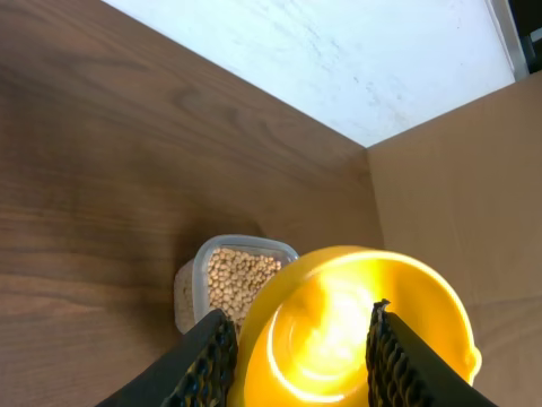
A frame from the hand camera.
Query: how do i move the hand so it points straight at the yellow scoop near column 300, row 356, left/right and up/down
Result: left 0.001 meters, down 0.017 meters
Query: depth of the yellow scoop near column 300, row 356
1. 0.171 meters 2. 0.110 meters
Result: 2.
